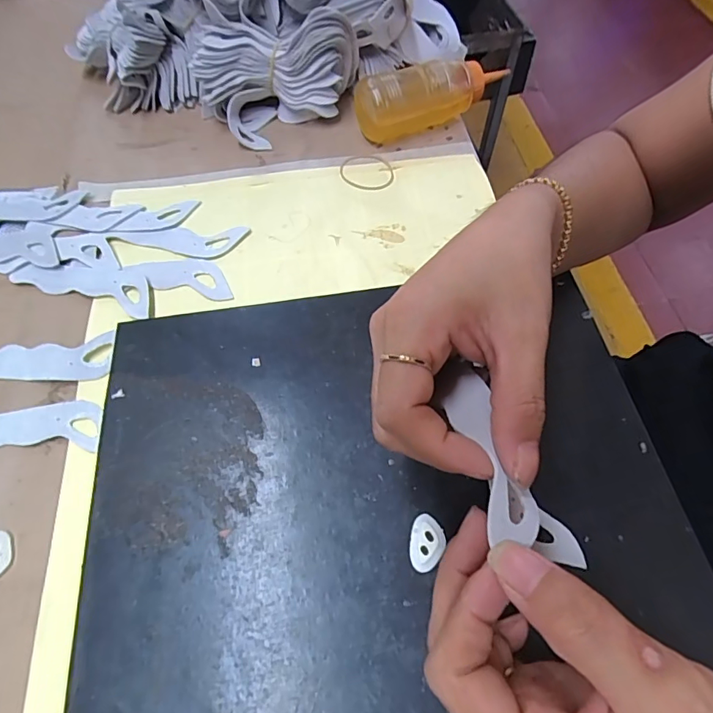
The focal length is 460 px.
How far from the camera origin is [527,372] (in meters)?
0.174

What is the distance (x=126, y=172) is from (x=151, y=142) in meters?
0.044

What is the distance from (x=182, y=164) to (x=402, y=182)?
194mm

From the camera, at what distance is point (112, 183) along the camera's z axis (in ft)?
1.296

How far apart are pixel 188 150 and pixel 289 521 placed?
0.345 metres

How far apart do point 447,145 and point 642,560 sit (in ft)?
1.157

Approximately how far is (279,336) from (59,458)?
0.500ft

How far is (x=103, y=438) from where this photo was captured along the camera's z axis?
0.857 feet

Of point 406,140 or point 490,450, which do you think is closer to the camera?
point 490,450

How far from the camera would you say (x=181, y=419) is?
10.48 inches

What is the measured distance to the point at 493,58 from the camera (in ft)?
3.426

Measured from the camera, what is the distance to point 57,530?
0.263 m

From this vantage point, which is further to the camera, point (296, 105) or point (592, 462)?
point (296, 105)

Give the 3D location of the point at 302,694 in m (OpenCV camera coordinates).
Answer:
(-0.024, 0.149, 0.204)

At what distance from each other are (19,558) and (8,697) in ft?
0.209

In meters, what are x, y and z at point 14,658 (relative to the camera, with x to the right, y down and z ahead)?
(-0.171, 0.151, 0.231)

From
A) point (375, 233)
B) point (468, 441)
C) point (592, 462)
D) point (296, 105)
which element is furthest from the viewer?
point (296, 105)

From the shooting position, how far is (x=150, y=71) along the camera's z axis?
43.0 cm

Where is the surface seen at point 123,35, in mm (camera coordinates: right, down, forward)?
(-208, -286, 412)

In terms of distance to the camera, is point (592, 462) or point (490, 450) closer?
point (490, 450)

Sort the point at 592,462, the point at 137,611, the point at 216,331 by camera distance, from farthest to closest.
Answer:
the point at 216,331 > the point at 592,462 > the point at 137,611

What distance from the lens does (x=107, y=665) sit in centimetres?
21.0

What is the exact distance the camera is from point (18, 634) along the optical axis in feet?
0.775
